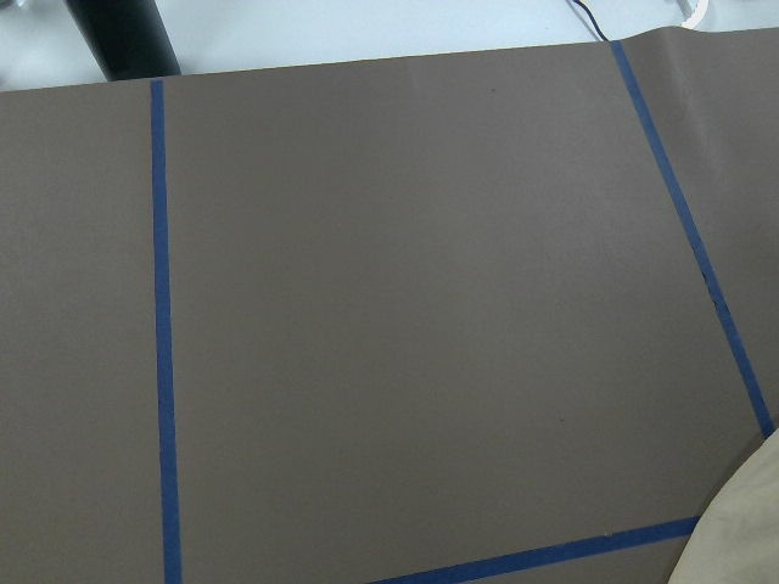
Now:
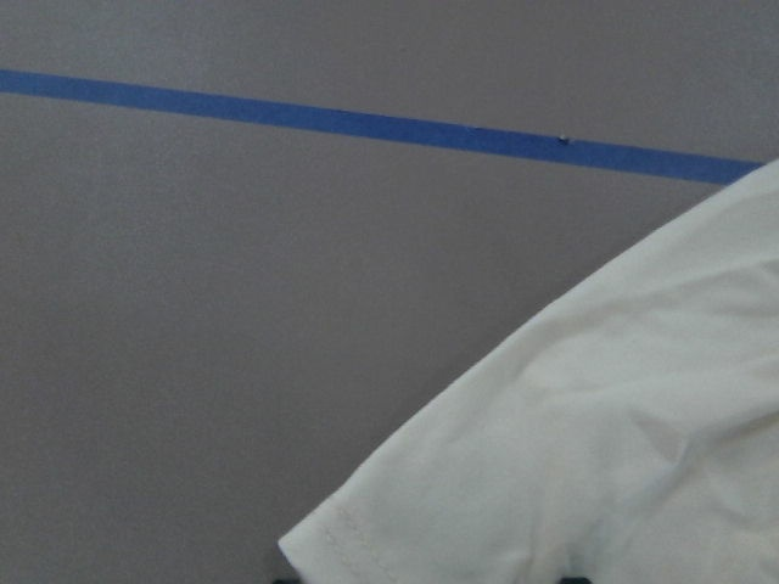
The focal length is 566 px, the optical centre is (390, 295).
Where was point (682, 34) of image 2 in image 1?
[636, 443]
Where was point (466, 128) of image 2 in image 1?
[557, 544]
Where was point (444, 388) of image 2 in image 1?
out of view
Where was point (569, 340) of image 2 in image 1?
out of view
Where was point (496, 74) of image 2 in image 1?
[557, 502]
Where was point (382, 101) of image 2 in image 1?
[506, 542]
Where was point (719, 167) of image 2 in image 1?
[681, 523]
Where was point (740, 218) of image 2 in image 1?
[703, 557]
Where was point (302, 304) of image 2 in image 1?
out of view
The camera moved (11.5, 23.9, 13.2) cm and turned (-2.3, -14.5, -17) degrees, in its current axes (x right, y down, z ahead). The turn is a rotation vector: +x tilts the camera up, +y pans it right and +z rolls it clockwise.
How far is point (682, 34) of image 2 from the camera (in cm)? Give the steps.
Same point in image 1: (636, 443)
Lens distortion: small
With the camera's turn undone = (636, 443) rotated by (2.3, 14.5, 17) degrees = (762, 536)
Disparity in y = 536 - 34 = 502 px
Pixels from centre = 536 - 295 = 241 px
Depth = (focal length * move down - pixels from centre * move ahead) / disparity = (566 * 23.9 - 241 * 13.2) / 502 = (13527.4 - 3181.2) / 502 = 10346.2 / 502 = 20.6 cm
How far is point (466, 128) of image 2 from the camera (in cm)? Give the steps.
Same point in image 1: (557, 544)
Lens distortion: small
With the camera's turn undone = (557, 544) rotated by (2.3, 14.5, 17) degrees = (634, 602)
Disparity in y = 602 - 128 = 474 px
Pixels from centre = 602 - 295 = 307 px
Depth = (focal length * move down - pixels from centre * move ahead) / disparity = (566 * 23.9 - 307 * 13.2) / 474 = (13527.4 - 4052.4) / 474 = 9475 / 474 = 20.0 cm
